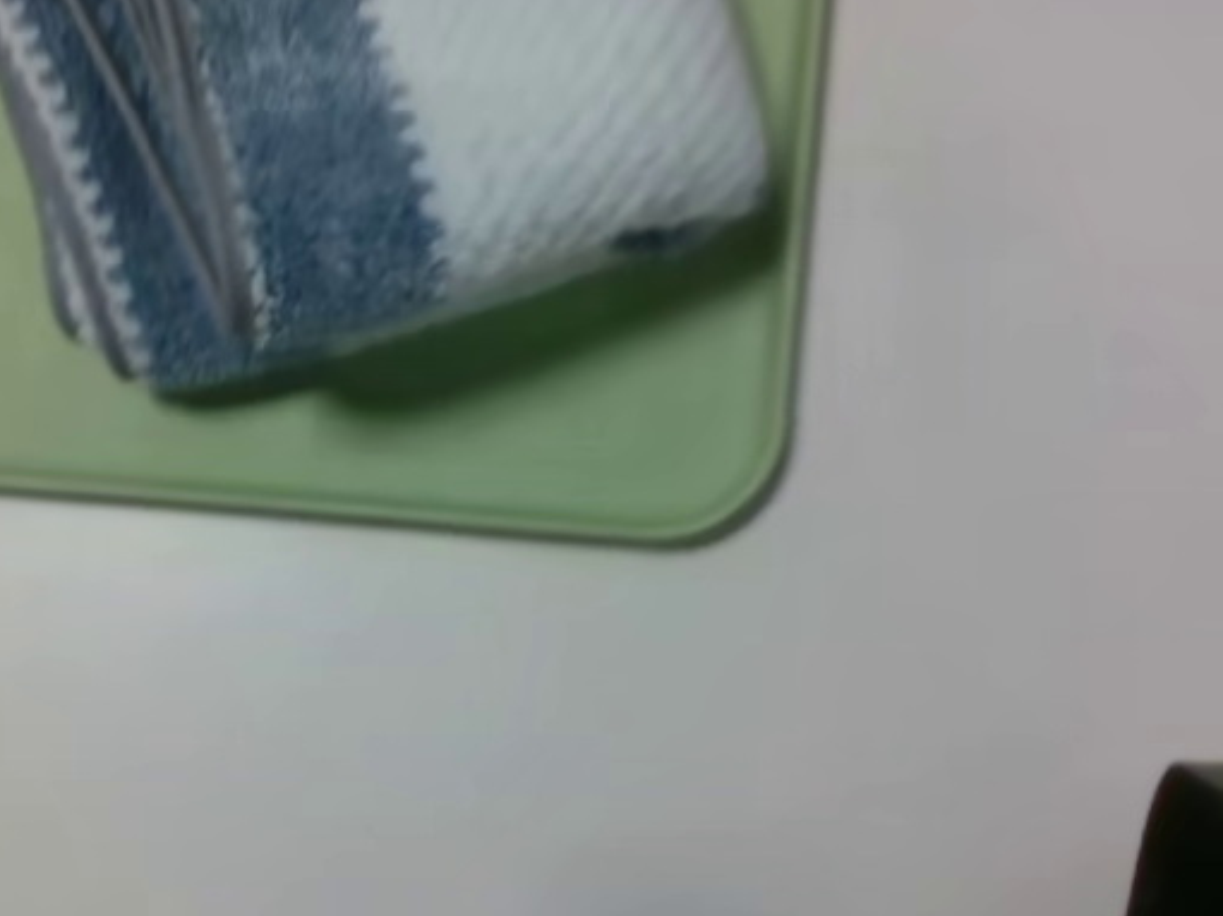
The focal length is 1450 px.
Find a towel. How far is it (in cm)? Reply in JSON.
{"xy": [298, 159], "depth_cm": 33.8}
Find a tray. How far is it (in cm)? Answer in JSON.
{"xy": [617, 406], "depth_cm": 40.8}
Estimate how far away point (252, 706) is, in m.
0.406
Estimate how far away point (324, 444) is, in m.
0.410
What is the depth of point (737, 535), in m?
0.406
